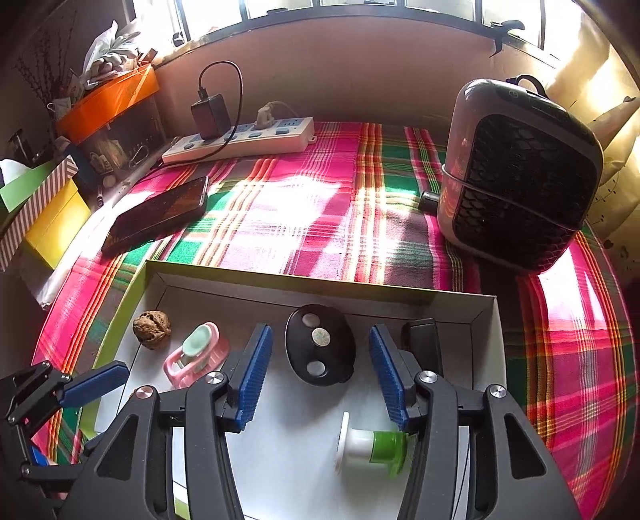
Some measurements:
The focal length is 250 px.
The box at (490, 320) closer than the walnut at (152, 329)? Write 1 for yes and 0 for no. 1
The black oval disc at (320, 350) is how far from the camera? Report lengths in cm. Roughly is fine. The black oval disc at (320, 350) sits about 12 centimetres away.
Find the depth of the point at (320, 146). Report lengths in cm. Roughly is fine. Looks like 30 centimetres.
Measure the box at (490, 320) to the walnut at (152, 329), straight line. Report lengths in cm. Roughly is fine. Roughly 21 centimetres in a straight line.
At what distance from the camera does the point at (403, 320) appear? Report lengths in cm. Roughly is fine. Approximately 14 centimetres.
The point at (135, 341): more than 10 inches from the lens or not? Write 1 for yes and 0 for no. 0
